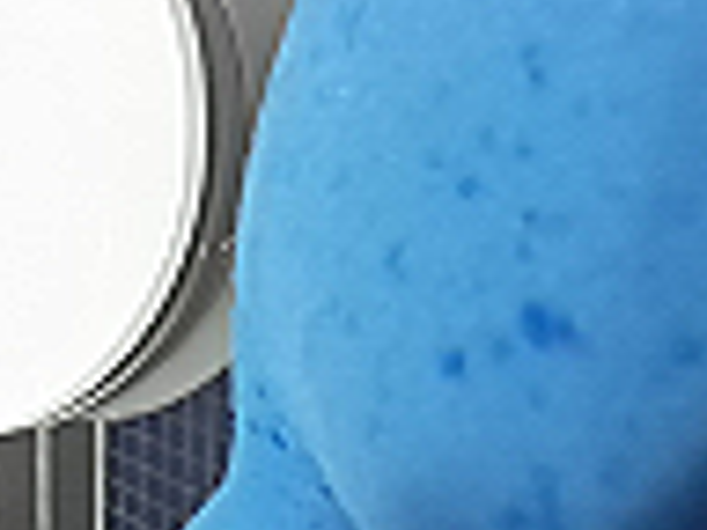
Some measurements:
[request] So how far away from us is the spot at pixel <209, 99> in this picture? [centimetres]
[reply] 31 cm.
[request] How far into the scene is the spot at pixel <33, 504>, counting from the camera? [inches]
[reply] 41 in or so.
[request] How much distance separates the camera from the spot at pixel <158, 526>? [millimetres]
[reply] Its depth is about 1038 mm.
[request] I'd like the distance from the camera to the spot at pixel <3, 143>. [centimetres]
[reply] Close to 38 cm.
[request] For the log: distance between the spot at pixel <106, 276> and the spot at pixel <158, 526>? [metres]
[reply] Best guess: 0.84 m.
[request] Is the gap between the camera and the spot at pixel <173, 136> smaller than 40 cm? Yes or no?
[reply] Yes.
